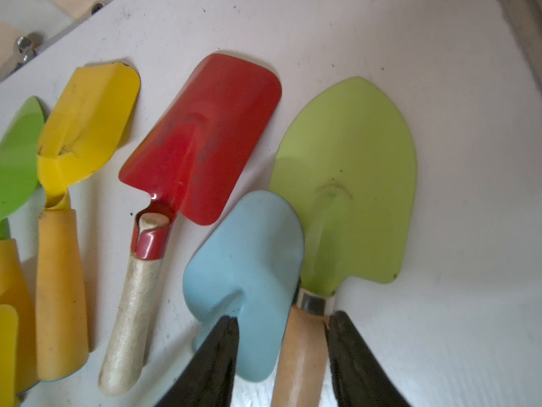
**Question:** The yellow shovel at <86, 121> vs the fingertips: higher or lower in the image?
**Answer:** Higher.

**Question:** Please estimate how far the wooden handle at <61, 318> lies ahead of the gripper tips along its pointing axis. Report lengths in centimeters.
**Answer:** Roughly 3.3 centimeters.

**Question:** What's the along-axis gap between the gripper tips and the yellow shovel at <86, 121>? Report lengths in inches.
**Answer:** Roughly 3.4 inches.

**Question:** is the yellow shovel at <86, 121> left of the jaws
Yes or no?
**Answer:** Yes.

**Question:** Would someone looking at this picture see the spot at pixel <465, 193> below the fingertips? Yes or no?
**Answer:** No.

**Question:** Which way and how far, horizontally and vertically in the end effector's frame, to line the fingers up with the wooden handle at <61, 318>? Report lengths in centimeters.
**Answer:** 13.7 centimeters left, 3.9 centimeters down.

